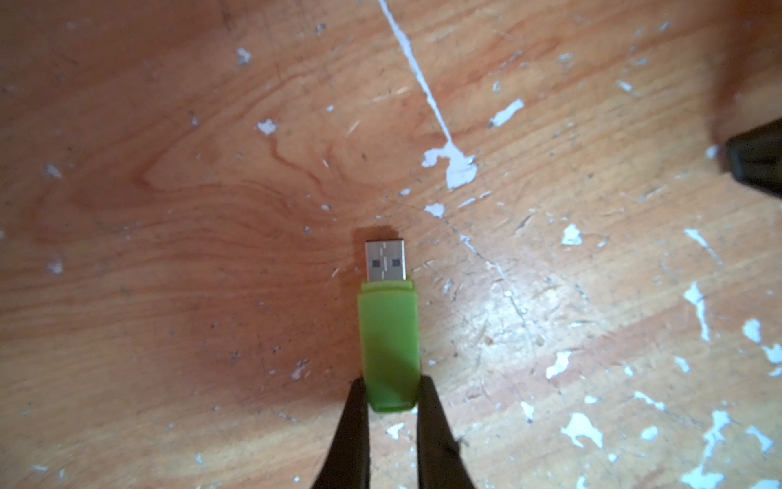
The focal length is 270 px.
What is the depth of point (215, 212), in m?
0.08
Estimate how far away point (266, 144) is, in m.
0.08
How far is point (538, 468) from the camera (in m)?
0.11
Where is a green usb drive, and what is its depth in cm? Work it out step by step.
Location: (388, 338)
Edge pixels: (384, 241), (392, 411)
Size in pixels = sqrt((392 - 384)**2 + (411 - 241)**2) = 170 px
True size ~ 5.2 cm
Distance from the camera = focal length * true size / size in pixels = 270 * 5.2 / 170 = 8.3 cm
